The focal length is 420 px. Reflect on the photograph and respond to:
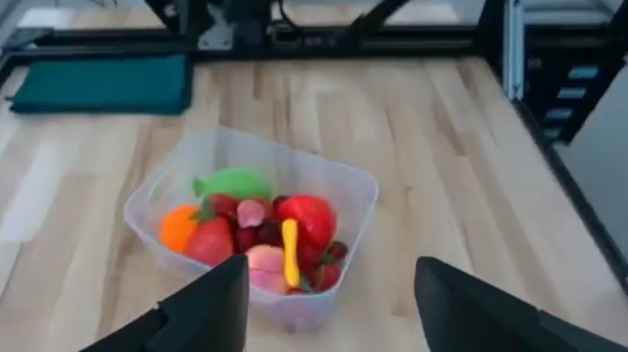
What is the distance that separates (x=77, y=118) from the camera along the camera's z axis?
1.796 feet

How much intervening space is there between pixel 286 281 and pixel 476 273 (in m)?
0.193

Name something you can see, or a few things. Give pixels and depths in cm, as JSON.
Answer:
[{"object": "tupperware", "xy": [359, 195], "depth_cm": 48.0}]

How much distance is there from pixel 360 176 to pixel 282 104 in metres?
0.165

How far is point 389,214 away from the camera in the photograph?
463 millimetres

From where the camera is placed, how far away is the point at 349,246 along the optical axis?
0.431 m

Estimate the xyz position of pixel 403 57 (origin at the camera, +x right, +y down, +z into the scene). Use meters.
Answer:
(0.140, -0.185, 0.679)

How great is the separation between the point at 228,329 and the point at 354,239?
0.363 metres

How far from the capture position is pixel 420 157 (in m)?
0.527

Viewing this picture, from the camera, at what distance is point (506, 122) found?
0.580 m

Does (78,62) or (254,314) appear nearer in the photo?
(254,314)

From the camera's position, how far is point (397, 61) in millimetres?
673

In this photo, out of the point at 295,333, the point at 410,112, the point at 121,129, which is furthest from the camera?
the point at 410,112

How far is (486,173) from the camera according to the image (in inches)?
20.18

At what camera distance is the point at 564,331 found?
0.067 metres

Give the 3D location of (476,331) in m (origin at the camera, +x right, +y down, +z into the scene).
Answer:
(0.030, 0.029, 0.077)

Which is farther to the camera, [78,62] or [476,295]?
[78,62]

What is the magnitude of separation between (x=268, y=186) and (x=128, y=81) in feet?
1.008
